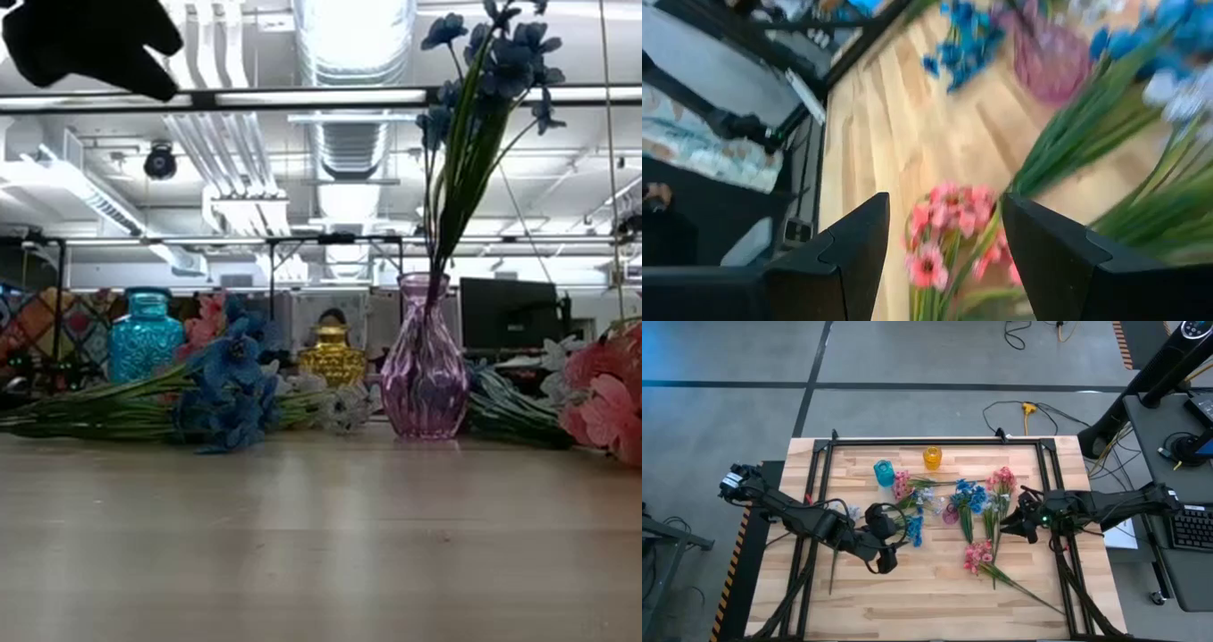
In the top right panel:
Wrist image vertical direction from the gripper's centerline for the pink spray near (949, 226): down
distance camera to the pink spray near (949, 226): 0.242 meters
